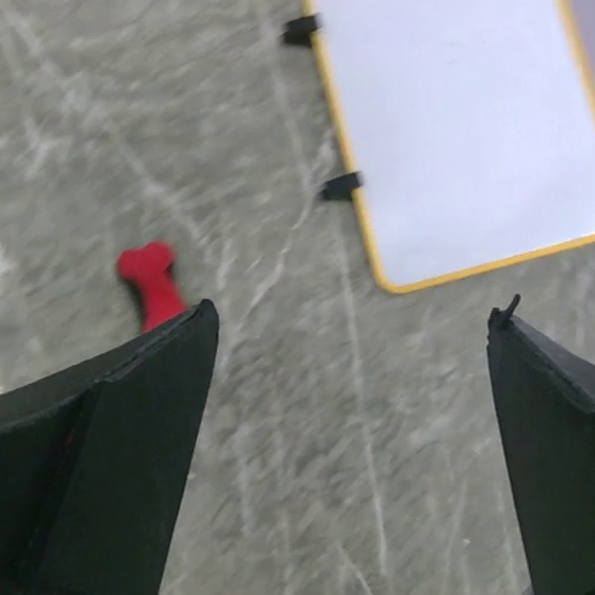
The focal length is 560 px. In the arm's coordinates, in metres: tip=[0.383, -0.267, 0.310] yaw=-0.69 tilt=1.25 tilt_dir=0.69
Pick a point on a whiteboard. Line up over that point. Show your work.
Whiteboard: pixel (469, 121)
Going straight down, the gripper lands at: (159, 391)
Error right in the picture ≈ 0.202 m
Error up in the picture ≈ 0.222 m
Picture right, in the arm's axes = (cos(yaw), sin(yaw)) = (cos(-0.69), sin(-0.69)) = (0.771, -0.637)
Picture up, in the arm's axes = (-sin(yaw), cos(yaw)) = (0.637, 0.771)
Move = error right × picture right + error up × picture up = 0.202 × (0.771, -0.637) + 0.222 × (0.637, 0.771) = (0.297, 0.042) m
Target = tip + move = (0.383, -0.267) + (0.297, 0.042) = (0.680, -0.225) m
Distance to move = √(0.297² + 0.042²) = 0.300 m
Already lined up (within 0.02 m)? 0.300 ≥ 0.02, so no
